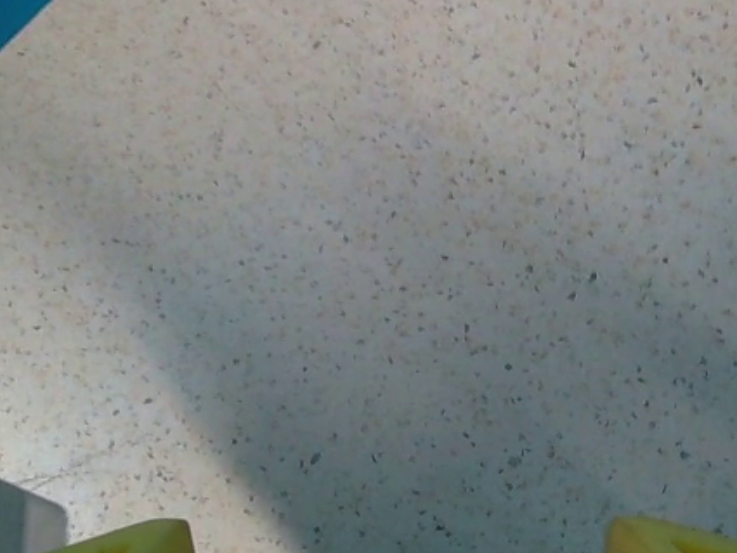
Distance to the spot at pixel column 141, row 21 exceeds distance to the spot at pixel column 429, row 82 by how much? Give it in centimeters. Answer in JSON.
Answer:
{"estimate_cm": 10}
From the camera, how far is the spot at pixel column 580, row 371? Give it in centimeters. Answer in JSON.
Answer:
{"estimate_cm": 27}
Who's farther from the camera here, the spot at pixel column 200, row 226 or the spot at pixel column 694, row 219? Answer in JSON.
Answer:
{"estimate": "spot at pixel column 200, row 226"}
Can you tell how far the spot at pixel column 543, row 498 is from the camera? Give it in centimeters. Answer in JSON.
Answer:
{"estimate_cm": 26}
What distance is the spot at pixel column 592, row 59 from the camera at? Give it in centimeters. Answer in JSON.
Answer:
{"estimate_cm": 33}
